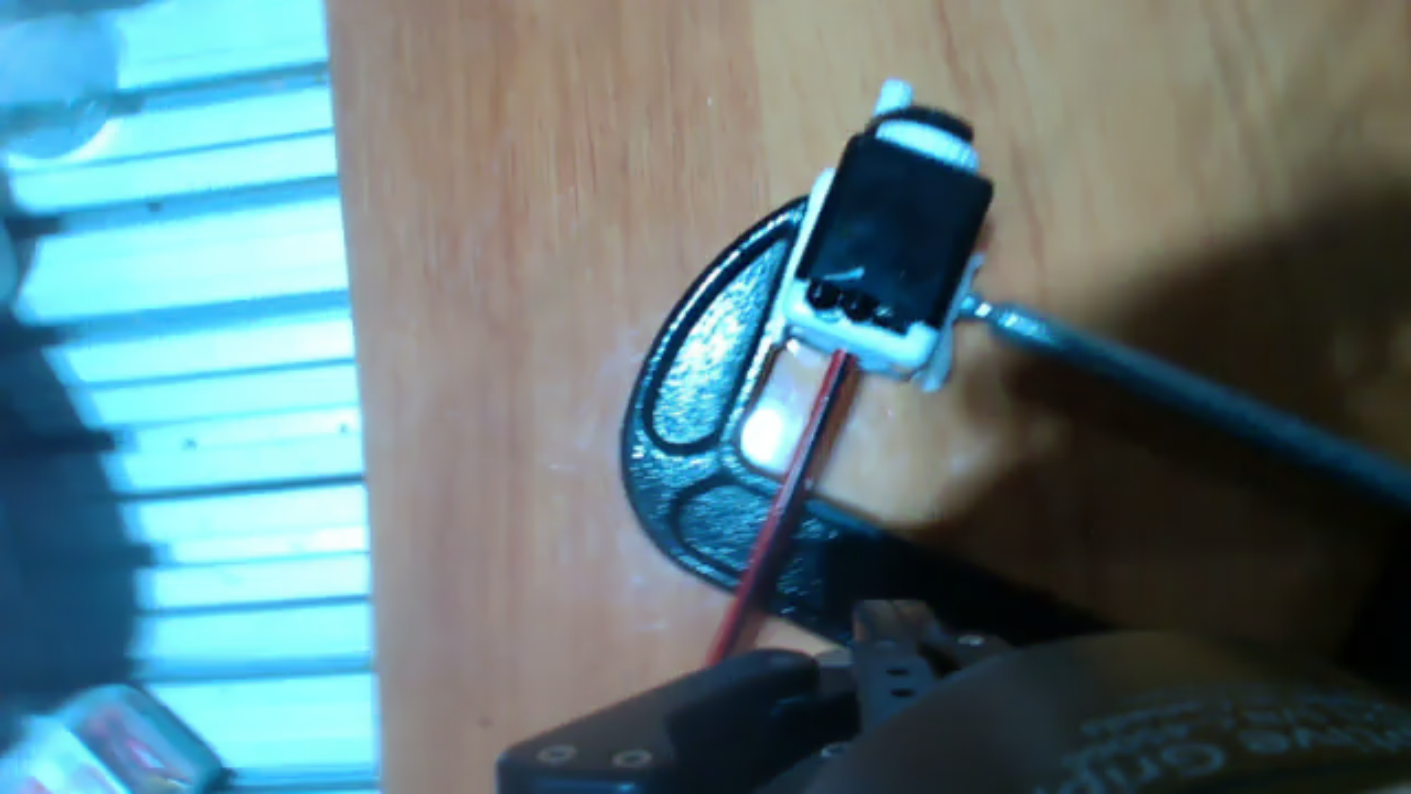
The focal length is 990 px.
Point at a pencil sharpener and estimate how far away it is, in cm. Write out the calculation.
Pixel: (885, 261)
Edge pixels: (855, 356), (931, 109)
Apparent size = √((931 - 855)² + (356 - 109)²) = 258 px
Actual size ≈ 7.6 cm
Distance = focal length × actual size / apparent size = 990 × 7.6 / 258 = 29.2 cm
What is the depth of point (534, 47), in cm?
37.8
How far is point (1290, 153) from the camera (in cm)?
34.8
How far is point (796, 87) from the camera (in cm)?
36.7
